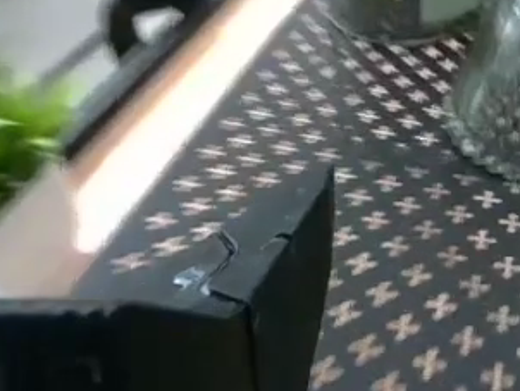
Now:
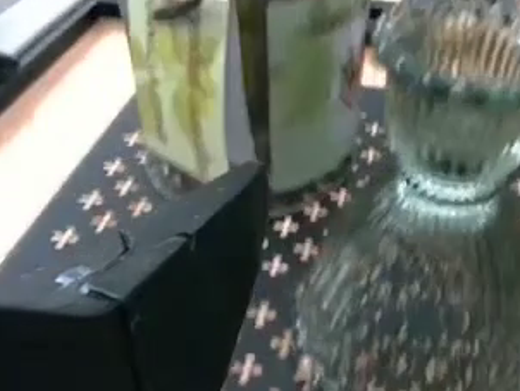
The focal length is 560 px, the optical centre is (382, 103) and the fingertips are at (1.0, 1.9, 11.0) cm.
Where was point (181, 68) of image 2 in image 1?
out of view
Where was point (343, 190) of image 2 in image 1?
[474, 32]
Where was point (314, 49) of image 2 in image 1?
out of view
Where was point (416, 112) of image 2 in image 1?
out of view
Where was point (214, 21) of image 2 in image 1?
out of view
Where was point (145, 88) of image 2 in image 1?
out of view
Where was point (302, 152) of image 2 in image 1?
out of view
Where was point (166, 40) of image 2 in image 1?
out of view
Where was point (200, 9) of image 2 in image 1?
out of view
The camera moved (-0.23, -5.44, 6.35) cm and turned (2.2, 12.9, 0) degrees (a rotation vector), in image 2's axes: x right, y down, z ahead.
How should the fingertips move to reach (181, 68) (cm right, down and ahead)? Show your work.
In image 1: out of view, so can't triangulate
Estimated depth ≈ 13.7 cm
Right of the camera = (x − centre x) × depth / focal length = (181 − 382) × 13.7 / 560 = -4.9 cm
Down from the camera = (y − centre y) × depth / focal length = (68 − 103) × 13.7 / 560 = -0.9 cm
Offset = (right, down, depth) − fingertips = (-4.9, -0.9, 13.7) − (1.0, 1.9, 11.0) = (-5.9, -2.8, 2.7) cm
Between the fingers? no
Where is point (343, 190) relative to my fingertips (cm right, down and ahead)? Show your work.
In image 1: (474, 32)
Lens distortion: small
With the camera's turn undone = (474, 32) rotated by (-2.2, -12.9, 0) degrees = (347, 55)
Parallax in y = 55 − 190 = -135 px
Pixels from centre = 55 − 103 = -48 px
Depth = (focal length × move down − pixels from centre × move ahead) / parallax = (560 × (-5.44) − (-48) × 6.35) / (-135) = (-3046.4 − (-304.8)) / (-135) = -2741.6 / (-135) = 20.3 cm
Right of the camera = (x − centre x) × depth / focal length = (343 − 382) × 20.3 / 560 = -1.4 cm
Down from the camera = (y − centre y) × depth / focal length = (190 − 103) × 20.3 / 560 = 3.2 cm
Offset = (right, down, depth) − fingertips = (-1.4, 3.2, 20.3) − (1.0, 1.9, 11.0) = (-2.4, 1.3, 9.3) cm
Between the fingers? no
